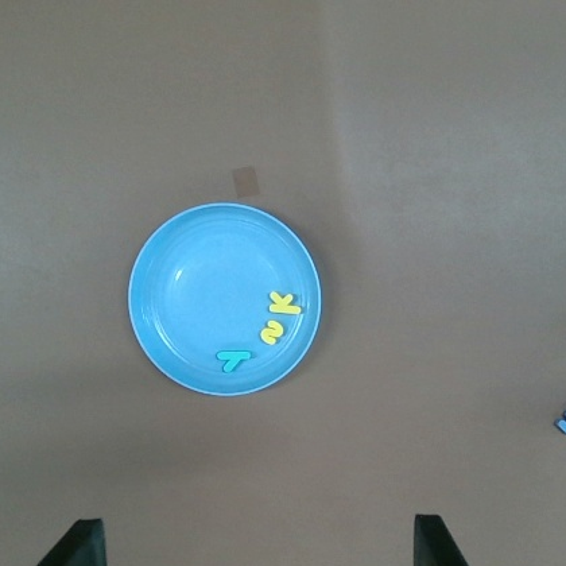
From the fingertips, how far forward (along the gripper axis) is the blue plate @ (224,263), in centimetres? approx. 39.5 centimetres
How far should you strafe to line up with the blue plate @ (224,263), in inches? left 2.6 inches
